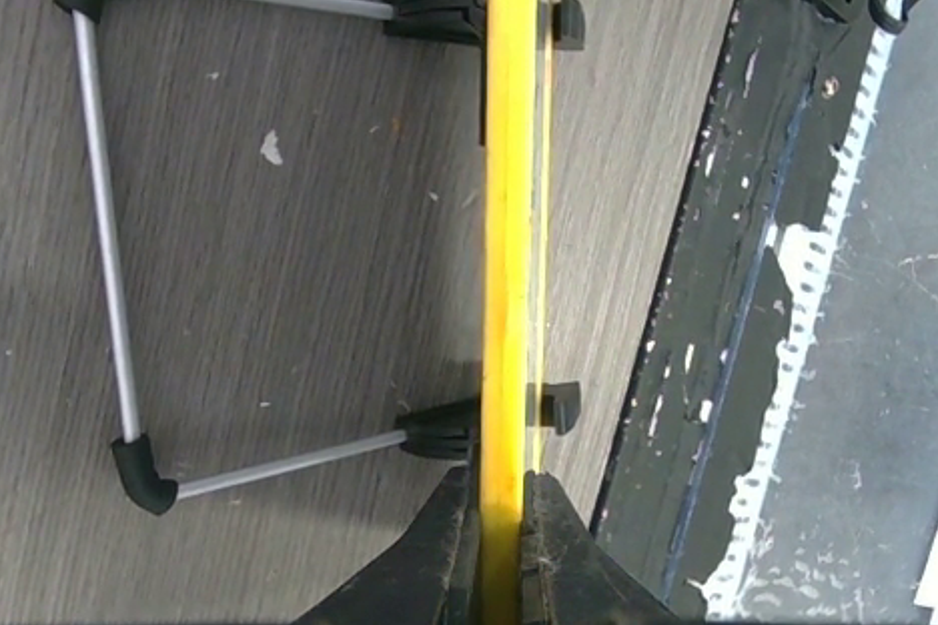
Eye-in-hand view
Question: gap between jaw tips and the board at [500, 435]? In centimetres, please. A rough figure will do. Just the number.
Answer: 4

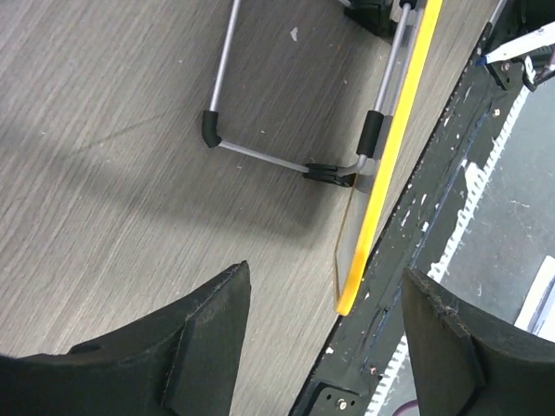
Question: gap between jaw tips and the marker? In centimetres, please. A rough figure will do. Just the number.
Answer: 16

